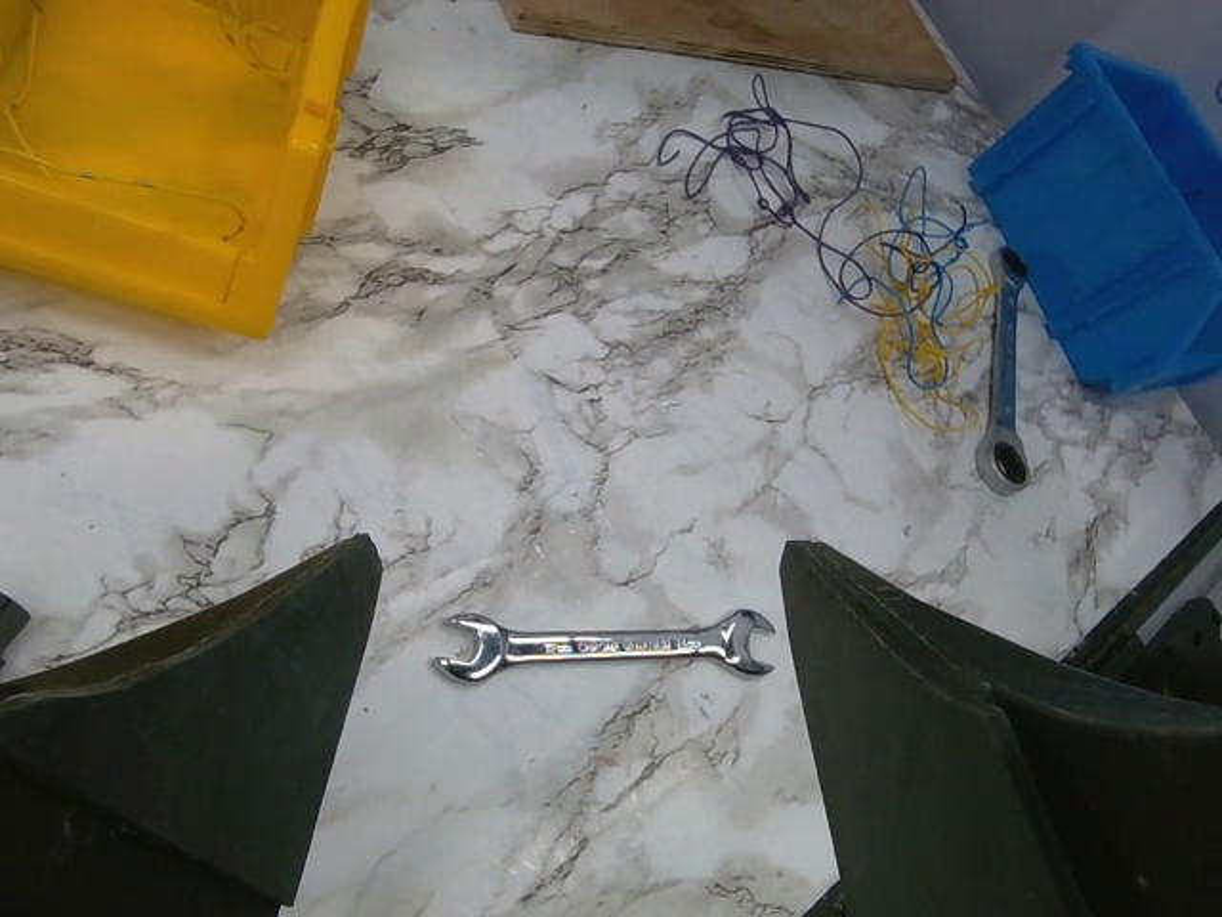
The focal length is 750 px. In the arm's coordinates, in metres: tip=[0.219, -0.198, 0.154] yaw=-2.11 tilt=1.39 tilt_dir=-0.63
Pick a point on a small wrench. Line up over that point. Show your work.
Small wrench: pixel (503, 648)
Going straight down, the gripper lands at: (418, 691)
Offset right in the image ~ 0.028 m
Offset up in the image ~ 0.017 m
Image right, in the arm's axes = (cos(yaw), sin(yaw)) = (cos(-2.11), sin(-2.11)) = (-0.513, -0.858)
Image up, in the arm's axes = (-sin(yaw), cos(yaw)) = (0.858, -0.513)
Move = offset right * image right + offset up * image up = 0.028 * (-0.513, -0.858) + 0.017 * (0.858, -0.513) = (0.000, -0.033) m
Target = tip + move = (0.219, -0.198) + (0.000, -0.033) = (0.219, -0.231) m
Length of the move = sqrt(0.000**2 + (-0.033)**2) = 0.033 m
Lined up before moving (within 0.02 m)? 0.033 >= 0.02, so no
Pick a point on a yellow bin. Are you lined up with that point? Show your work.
Yellow bin: pixel (167, 125)
Going straight down, the gripper lands at: (418, 691)
Offset right in the image ~ -0.130 m
Offset up in the image ~ 0.203 m
Image right, in the arm's axes = (cos(yaw), sin(yaw)) = (cos(-2.11), sin(-2.11)) = (-0.513, -0.858)
Image up, in the arm's axes = (-sin(yaw), cos(yaw)) = (0.858, -0.513)
Move = offset right * image right + offset up * image up = -0.130 * (-0.513, -0.858) + 0.203 * (0.858, -0.513) = (0.241, 0.007) m
Target = tip + move = (0.219, -0.198) + (0.241, 0.007) = (0.460, -0.191) m
Length of the move = sqrt(0.241**2 + 0.007**2) = 0.241 m
Lined up (within 0.02 m)? 0.241 >= 0.02, so no
